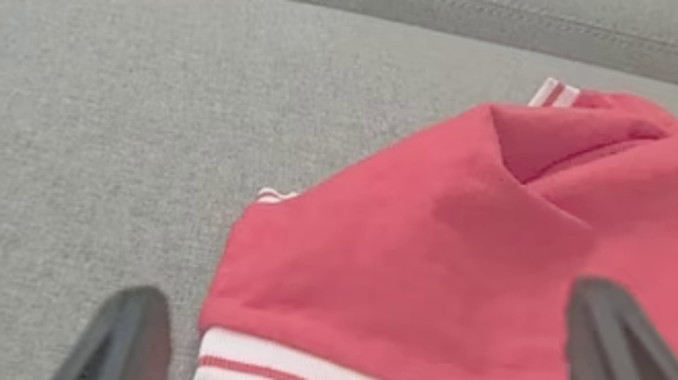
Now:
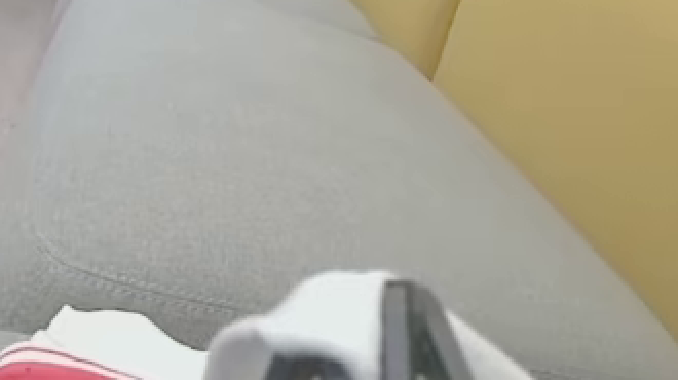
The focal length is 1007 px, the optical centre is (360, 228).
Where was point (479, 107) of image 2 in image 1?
out of view
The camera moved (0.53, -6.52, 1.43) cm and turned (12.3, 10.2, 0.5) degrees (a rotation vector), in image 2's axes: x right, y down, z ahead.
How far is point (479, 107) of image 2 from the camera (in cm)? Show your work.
Same point in image 1: out of view, so can't triangulate
Estimated depth: about 150.7 cm
